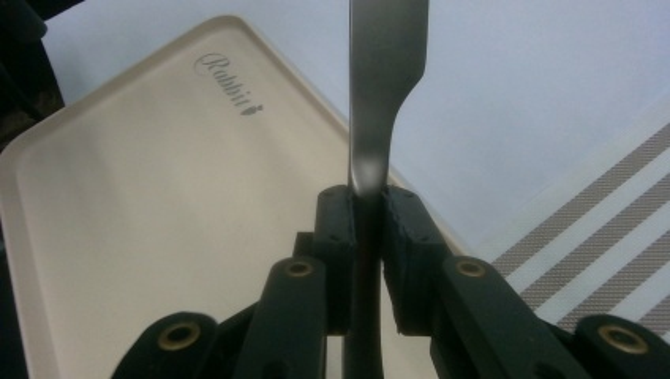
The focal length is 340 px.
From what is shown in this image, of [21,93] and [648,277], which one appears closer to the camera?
[648,277]

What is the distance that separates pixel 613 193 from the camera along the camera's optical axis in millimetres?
218

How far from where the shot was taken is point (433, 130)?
0.261 m

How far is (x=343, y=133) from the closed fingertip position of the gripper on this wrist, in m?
0.160

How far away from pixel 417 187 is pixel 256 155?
5.02 inches

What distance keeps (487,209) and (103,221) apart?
0.291 meters

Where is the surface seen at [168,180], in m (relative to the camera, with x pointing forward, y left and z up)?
(0.279, 0.135, 0.007)

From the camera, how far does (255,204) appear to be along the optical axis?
0.839 ft

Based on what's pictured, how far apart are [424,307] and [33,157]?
0.391m

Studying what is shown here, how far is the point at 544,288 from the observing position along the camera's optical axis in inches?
7.93

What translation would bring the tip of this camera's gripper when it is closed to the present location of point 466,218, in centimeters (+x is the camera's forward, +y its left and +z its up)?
(11.6, -7.9, -1.3)

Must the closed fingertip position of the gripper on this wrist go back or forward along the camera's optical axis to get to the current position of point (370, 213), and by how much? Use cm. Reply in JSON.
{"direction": "back", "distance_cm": 2.6}

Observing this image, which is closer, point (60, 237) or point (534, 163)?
point (534, 163)

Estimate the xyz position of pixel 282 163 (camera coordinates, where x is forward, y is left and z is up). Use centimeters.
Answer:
(26.7, 4.1, 2.0)

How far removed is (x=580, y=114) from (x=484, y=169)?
0.270 feet

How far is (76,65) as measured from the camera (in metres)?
0.369

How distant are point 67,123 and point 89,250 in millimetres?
143

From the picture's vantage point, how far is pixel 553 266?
0.206 m

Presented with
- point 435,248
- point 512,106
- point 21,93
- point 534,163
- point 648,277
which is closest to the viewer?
point 435,248

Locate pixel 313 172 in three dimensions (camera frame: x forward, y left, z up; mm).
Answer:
(258, 16, 12)

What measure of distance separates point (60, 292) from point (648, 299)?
38.4cm

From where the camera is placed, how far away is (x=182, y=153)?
0.945 feet

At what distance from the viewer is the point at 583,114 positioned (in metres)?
0.244

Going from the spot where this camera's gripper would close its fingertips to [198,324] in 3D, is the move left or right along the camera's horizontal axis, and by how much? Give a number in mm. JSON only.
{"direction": "left", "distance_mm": 30}

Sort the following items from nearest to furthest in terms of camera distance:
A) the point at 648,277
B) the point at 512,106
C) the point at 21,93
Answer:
the point at 648,277
the point at 512,106
the point at 21,93

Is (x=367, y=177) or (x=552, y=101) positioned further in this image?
(x=552, y=101)

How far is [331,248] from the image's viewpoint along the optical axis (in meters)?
0.067
